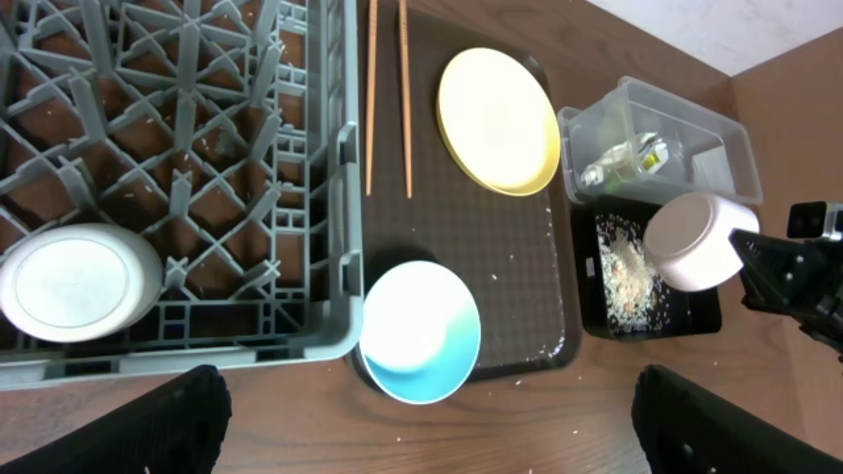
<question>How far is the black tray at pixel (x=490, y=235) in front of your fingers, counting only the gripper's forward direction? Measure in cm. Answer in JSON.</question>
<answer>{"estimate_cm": 36.7}</answer>
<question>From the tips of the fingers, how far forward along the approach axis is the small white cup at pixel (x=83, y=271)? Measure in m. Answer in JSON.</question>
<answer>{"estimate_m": 0.110}</answer>
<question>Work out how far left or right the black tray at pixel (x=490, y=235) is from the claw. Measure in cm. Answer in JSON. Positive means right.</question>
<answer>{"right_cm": 7.4}</answer>
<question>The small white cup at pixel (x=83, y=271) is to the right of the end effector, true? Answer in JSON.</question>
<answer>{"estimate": false}</answer>
